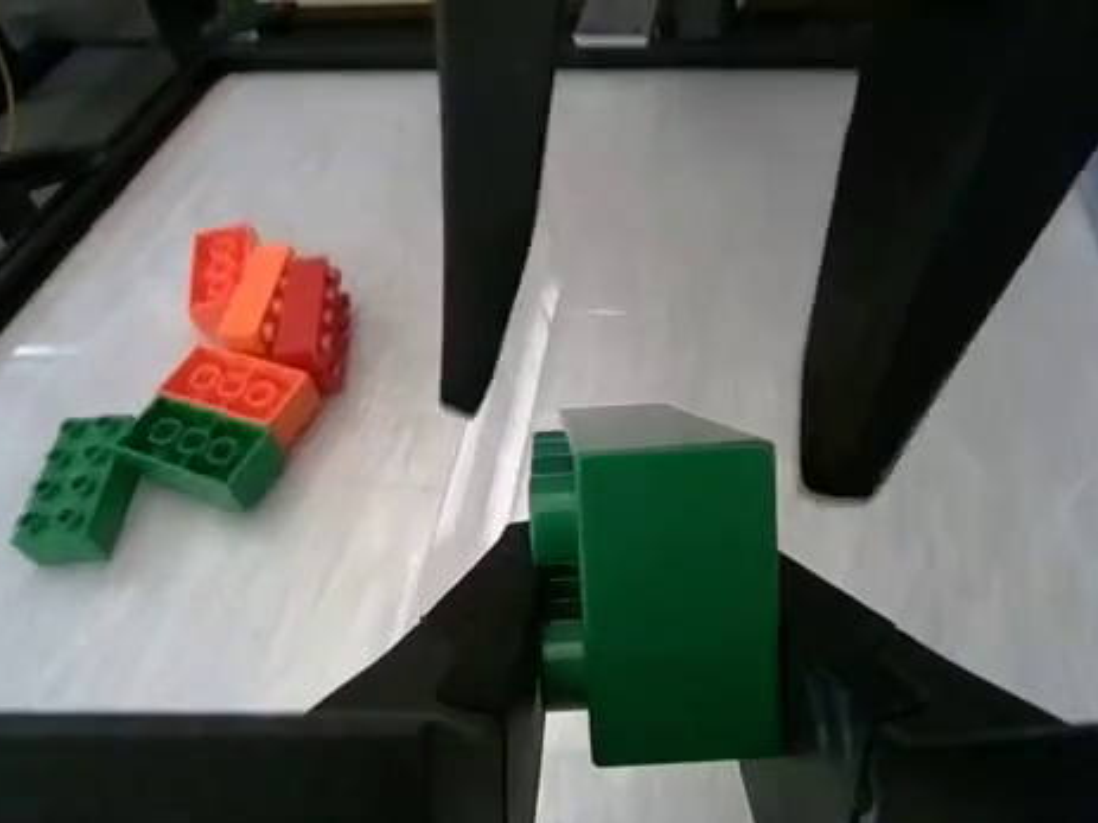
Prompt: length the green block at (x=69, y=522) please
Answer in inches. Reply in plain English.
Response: That's around 2.6 inches.

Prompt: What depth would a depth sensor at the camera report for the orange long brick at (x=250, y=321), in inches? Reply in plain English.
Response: About 13.9 inches.

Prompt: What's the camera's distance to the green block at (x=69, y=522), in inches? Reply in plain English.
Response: Approximately 11.9 inches.

